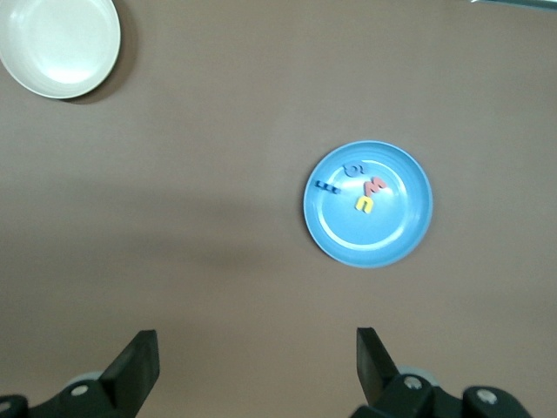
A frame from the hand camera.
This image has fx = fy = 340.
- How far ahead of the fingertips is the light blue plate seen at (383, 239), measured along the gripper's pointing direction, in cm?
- 37.5 centimeters
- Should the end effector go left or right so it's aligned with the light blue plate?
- right
